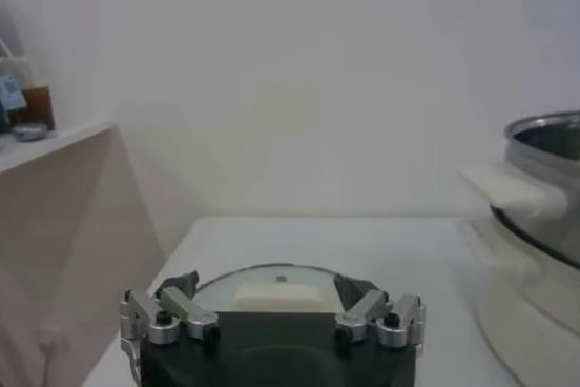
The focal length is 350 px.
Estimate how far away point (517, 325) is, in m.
0.305
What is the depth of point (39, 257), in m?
0.856
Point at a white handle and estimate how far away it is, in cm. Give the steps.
Pixel: (513, 191)
Endpoints: (467, 168), (561, 215)
Apparent size = √((561 − 467)² + (215 − 168)²) = 105 px
True size ≈ 8.1 cm
Depth = focal length × true size / apparent size = 350 × 8.1 / 105 = 27.0 cm
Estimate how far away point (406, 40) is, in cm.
54.3
